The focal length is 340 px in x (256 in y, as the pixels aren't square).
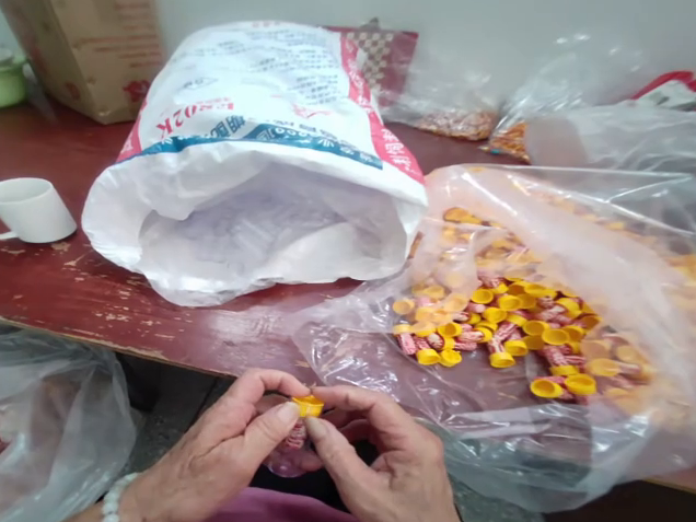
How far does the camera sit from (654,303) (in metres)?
0.370

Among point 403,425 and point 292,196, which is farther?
point 292,196

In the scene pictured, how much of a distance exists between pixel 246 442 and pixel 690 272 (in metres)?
0.676

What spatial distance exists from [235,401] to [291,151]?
1.171 feet

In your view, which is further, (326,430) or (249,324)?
(249,324)

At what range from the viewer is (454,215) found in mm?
576

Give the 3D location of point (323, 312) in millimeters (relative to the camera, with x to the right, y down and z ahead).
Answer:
(-32, 89, 443)

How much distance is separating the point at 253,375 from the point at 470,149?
3.636ft

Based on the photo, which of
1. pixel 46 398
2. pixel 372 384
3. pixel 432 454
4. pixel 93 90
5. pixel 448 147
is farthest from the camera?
pixel 448 147

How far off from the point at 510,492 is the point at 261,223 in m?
0.543

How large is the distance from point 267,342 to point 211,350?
67mm

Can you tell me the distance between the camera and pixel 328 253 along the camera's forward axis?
53.2cm

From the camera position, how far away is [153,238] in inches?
18.90

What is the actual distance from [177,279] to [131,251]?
88mm

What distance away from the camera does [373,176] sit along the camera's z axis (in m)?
0.468

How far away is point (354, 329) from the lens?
1.397ft

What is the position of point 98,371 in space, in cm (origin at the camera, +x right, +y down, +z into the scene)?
(-41.7, 24.1, 47.8)

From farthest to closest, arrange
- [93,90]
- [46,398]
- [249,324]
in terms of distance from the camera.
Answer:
[93,90]
[46,398]
[249,324]

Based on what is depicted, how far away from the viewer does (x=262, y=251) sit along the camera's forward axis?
0.515m

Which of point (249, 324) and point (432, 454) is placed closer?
point (432, 454)

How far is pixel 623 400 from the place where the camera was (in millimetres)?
380

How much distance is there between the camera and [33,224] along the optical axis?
17.30 inches

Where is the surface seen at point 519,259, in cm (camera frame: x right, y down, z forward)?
(20.7, 0.2, 48.9)
